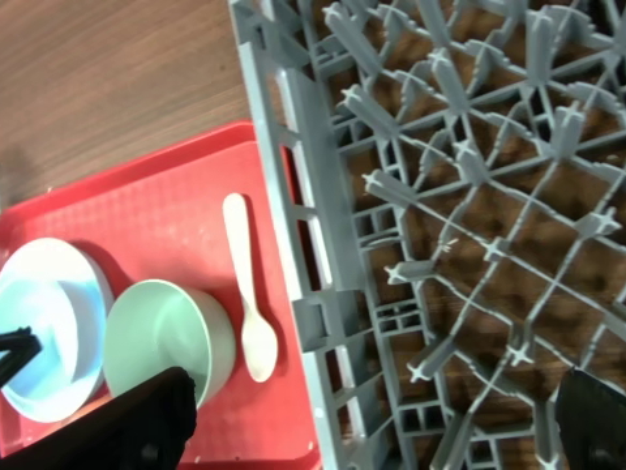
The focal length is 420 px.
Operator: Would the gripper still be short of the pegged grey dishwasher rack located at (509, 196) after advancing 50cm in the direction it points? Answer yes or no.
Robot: No.
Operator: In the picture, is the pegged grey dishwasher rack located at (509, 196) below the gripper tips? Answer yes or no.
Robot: No.
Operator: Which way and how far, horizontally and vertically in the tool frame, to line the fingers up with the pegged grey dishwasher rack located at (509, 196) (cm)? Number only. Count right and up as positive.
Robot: +9.2, -2.7
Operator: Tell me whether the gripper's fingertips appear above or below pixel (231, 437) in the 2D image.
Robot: Above.
